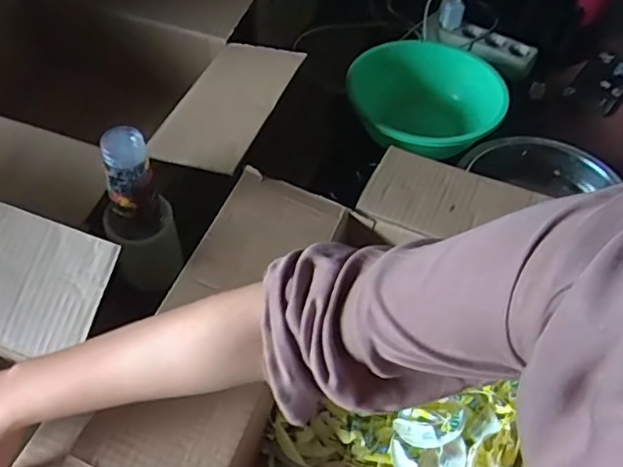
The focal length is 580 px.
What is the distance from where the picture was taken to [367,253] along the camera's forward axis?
340 mm

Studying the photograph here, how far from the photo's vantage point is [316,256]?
34.5cm

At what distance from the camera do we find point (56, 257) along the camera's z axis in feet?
1.714

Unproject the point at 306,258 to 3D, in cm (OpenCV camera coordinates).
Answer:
(-0.3, 1.5, 34.4)

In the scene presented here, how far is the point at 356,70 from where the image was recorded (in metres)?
0.874

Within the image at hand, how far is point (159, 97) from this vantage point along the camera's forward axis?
0.949 meters

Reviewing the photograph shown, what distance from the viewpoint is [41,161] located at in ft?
2.119

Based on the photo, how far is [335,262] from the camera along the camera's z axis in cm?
34.3

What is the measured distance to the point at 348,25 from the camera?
3.679ft

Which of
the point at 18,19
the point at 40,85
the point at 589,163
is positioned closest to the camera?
the point at 589,163

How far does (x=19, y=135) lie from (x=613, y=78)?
3.246 ft

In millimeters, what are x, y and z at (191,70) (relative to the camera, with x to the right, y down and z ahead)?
(-180, -245, 870)

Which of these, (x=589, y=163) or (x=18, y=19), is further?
(x=18, y=19)

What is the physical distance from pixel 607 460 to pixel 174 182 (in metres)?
0.527

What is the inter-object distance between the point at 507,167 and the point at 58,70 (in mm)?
738

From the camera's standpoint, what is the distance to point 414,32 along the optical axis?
1.150 m

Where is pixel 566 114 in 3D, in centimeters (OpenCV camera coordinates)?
(44.6, -20.7, 100.9)

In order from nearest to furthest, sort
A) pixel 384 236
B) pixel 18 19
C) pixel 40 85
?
pixel 384 236, pixel 18 19, pixel 40 85

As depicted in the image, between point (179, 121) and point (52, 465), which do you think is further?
point (179, 121)

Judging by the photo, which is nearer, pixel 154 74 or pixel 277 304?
pixel 277 304

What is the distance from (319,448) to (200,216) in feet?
1.006

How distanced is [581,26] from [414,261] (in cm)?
100.3

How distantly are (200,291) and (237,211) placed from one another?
0.099m
